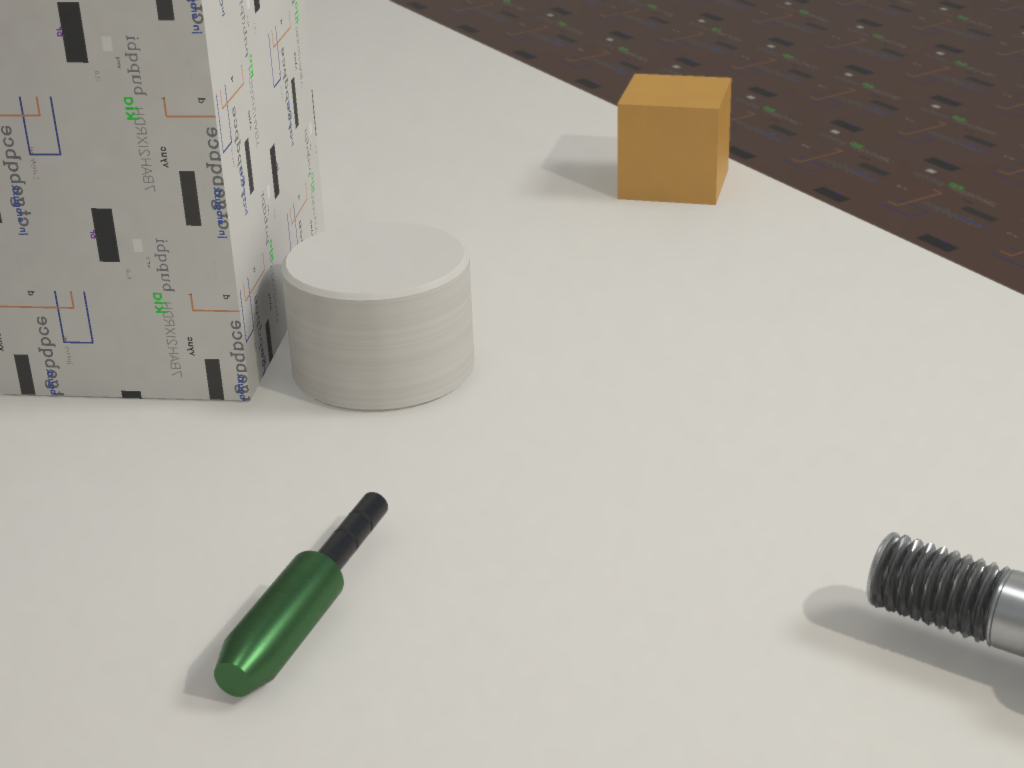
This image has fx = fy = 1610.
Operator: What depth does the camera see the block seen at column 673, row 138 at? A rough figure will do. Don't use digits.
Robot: fifty-two centimetres
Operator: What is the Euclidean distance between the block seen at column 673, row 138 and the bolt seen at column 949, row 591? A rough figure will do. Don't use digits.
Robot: twenty-five centimetres
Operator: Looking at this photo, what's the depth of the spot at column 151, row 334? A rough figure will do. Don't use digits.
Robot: forty-one centimetres
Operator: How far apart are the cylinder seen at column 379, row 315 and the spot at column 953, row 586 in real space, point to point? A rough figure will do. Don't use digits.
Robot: sixteen centimetres
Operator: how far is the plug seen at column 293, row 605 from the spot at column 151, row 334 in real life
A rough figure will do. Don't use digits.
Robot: twelve centimetres
